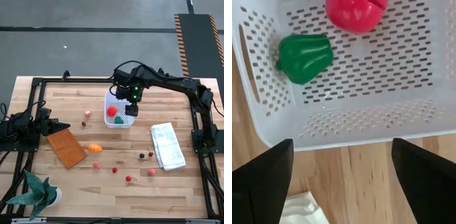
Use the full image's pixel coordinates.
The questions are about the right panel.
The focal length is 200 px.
> Project the fingertip-to-red tomato at (x=354, y=14) vector onto the approach axis: how long is it?
3.8 in
> Project the fingertip-to-tupperware at (x=372, y=118) vector onto the approach axis: how long is it?
3.5 in
> What would it take, sideways and vertically, for the arm to point at the red tomato at (x=354, y=14)?
right: 0.5 in and up: 2.9 in
> For alignment with the tupperware at (x=372, y=118), would you move the gripper left or right?
right
